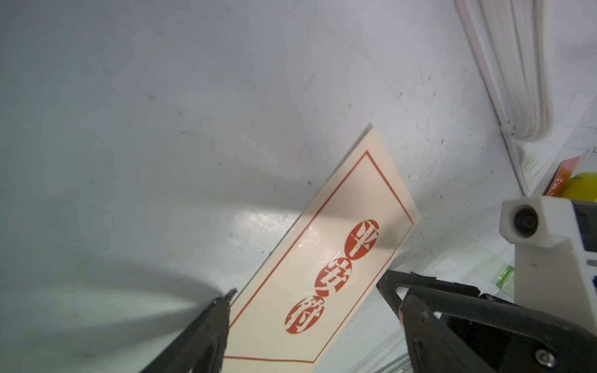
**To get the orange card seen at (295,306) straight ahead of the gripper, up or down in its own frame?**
down

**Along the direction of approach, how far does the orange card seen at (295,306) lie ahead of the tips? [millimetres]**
20

